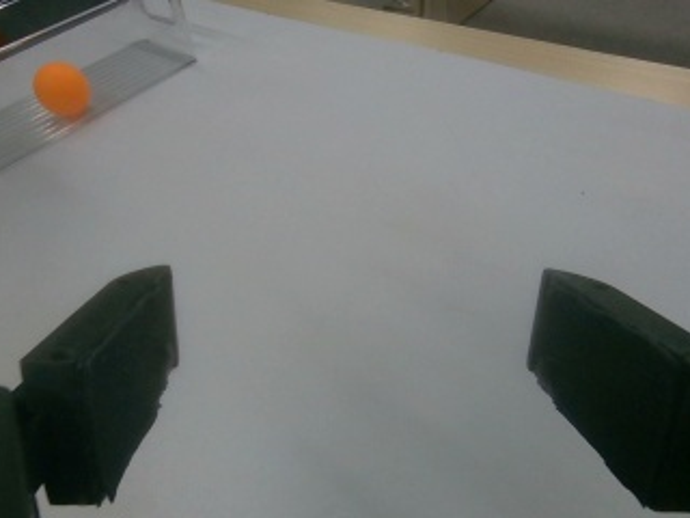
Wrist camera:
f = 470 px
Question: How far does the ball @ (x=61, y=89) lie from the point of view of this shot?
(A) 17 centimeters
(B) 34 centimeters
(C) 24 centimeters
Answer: B

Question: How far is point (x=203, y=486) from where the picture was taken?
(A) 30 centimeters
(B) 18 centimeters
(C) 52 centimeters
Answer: B

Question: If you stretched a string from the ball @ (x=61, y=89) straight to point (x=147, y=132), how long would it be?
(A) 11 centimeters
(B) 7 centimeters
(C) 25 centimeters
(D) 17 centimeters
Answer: B

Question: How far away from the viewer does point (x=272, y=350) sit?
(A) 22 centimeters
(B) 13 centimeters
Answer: A

